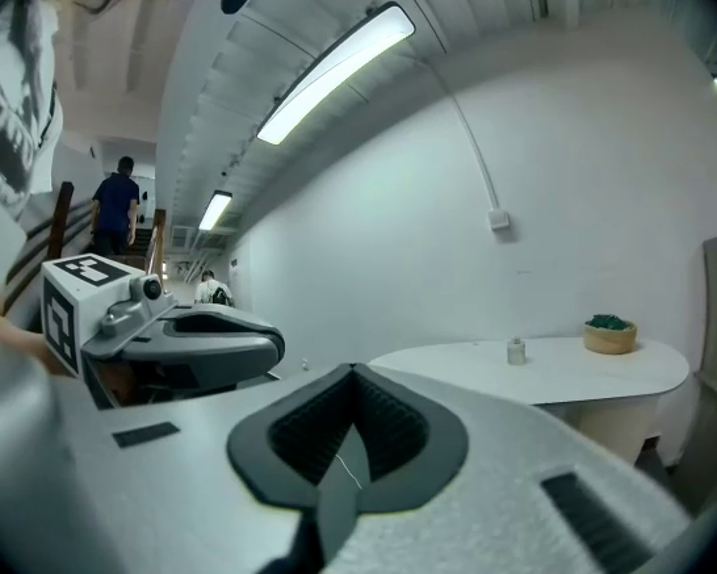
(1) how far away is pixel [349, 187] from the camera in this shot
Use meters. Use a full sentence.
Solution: In this image, the depth of pixel [349, 187] is roughly 1.44 m.
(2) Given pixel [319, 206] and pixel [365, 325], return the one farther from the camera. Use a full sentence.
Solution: Looking at pixel [319, 206] and pixel [365, 325], the one further back is pixel [319, 206].
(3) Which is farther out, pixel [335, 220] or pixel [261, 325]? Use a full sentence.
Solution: Depth comparison of pixel [335, 220] and pixel [261, 325]: the farther is pixel [335, 220].
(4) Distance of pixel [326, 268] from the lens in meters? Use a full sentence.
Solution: In this image, the depth of pixel [326, 268] is roughly 1.66 m.
